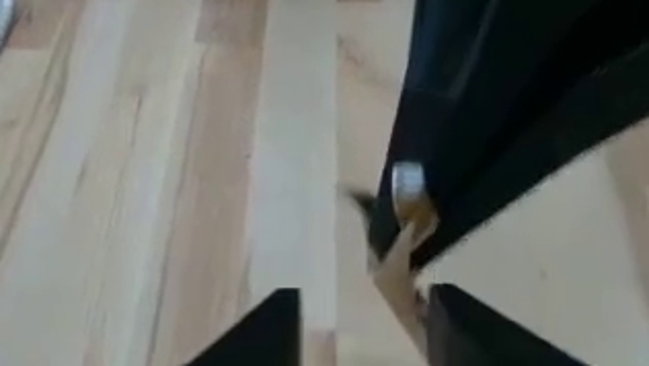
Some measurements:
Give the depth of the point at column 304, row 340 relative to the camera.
I'd say 28.2 cm.
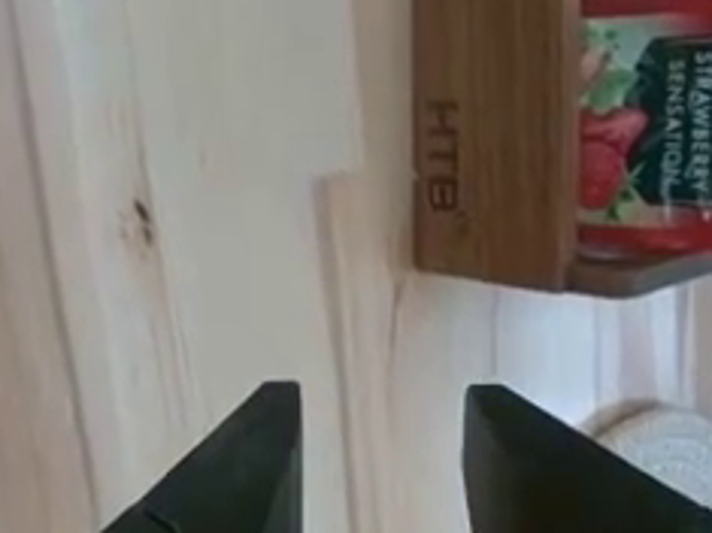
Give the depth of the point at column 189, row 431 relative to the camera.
I'd say 23.6 cm.
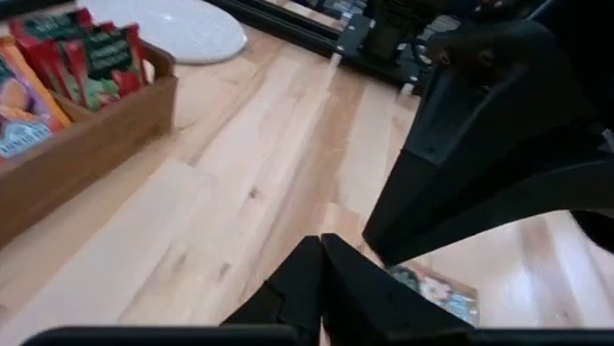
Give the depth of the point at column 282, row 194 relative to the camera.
I'd say 31.0 cm.
